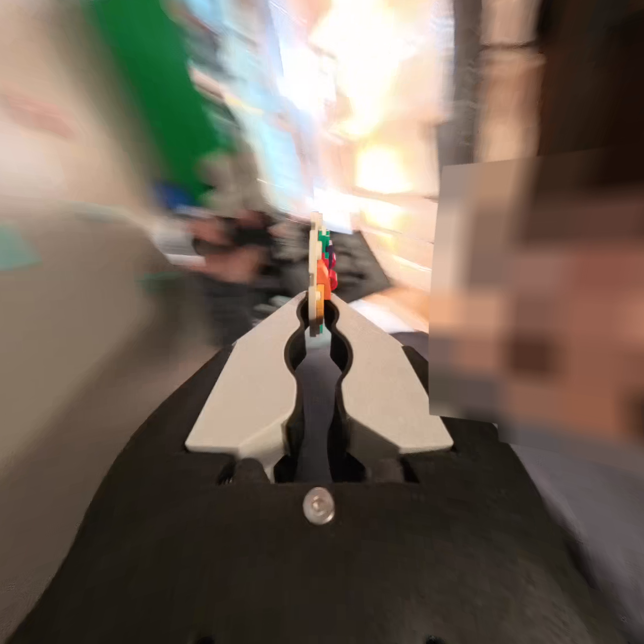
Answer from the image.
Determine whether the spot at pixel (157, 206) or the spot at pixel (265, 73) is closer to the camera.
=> the spot at pixel (157, 206)
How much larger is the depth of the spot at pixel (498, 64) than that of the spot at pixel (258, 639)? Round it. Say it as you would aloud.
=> one hundred eighty-eight centimetres
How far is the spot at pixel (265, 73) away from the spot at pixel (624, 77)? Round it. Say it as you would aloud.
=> five hundred twenty-three centimetres
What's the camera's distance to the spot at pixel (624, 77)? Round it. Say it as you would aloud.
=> one hundred fifty-four centimetres
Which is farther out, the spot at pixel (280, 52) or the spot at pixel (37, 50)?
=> the spot at pixel (280, 52)
